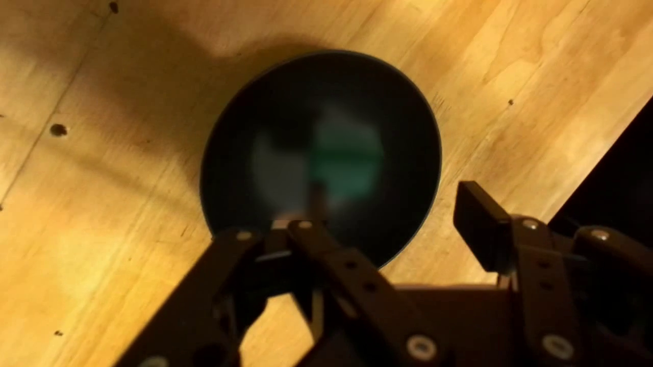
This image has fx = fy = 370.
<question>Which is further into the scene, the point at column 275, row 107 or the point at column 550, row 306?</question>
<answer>the point at column 275, row 107</answer>
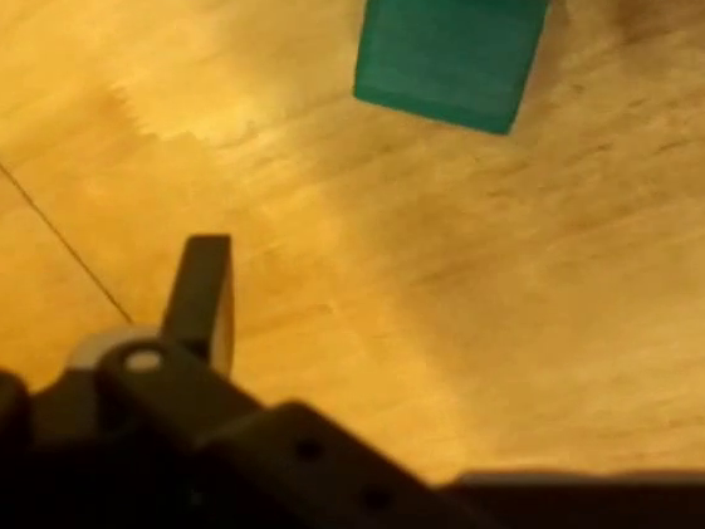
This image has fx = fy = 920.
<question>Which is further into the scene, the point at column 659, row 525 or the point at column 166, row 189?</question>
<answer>the point at column 166, row 189</answer>
